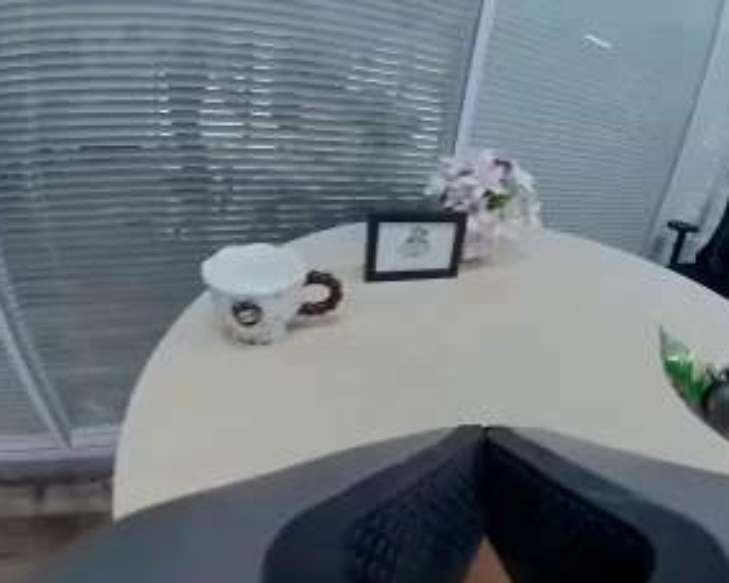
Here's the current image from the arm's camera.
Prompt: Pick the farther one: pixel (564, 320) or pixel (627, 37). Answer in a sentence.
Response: Between pixel (564, 320) and pixel (627, 37), the greater distance from the camera belongs to pixel (627, 37).

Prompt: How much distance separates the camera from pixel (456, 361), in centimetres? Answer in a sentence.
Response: From where the picture was taken, pixel (456, 361) is about 43.9 centimetres away.

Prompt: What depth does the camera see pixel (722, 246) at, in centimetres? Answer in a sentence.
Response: The estimated depth of pixel (722, 246) from the camera is 132.3 centimetres.

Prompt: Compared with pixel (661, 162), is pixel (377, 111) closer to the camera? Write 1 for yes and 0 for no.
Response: 1

